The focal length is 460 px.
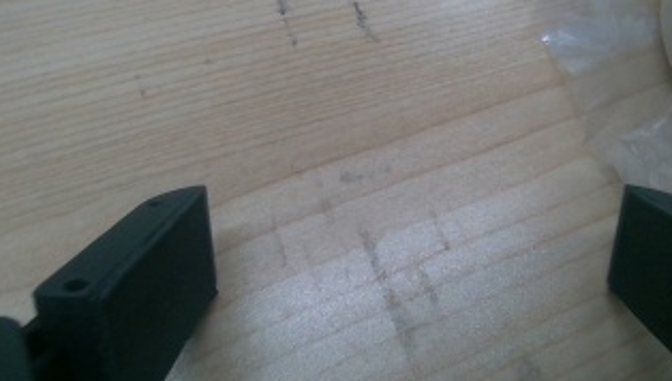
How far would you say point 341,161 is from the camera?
0.374 ft

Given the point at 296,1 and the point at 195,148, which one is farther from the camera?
the point at 296,1

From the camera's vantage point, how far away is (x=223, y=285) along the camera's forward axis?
4.02 inches

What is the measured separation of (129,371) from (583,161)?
0.11 meters

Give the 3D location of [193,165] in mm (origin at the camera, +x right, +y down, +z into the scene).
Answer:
(-34, -6, 115)

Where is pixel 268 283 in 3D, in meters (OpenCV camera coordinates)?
(-0.015, 0.020, 0.102)

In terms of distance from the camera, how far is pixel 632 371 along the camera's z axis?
92mm

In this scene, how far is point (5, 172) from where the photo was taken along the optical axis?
115 millimetres

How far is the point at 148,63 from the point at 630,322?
13.4cm

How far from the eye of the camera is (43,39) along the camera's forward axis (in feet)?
0.43

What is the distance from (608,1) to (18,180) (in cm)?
16.9

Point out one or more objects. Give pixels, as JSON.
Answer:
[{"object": "film", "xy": [649, 63]}]

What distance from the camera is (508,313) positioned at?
9.8cm

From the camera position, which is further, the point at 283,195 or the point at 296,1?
the point at 296,1

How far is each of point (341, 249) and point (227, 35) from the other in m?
0.07

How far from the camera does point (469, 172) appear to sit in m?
0.11

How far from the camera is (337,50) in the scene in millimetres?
129
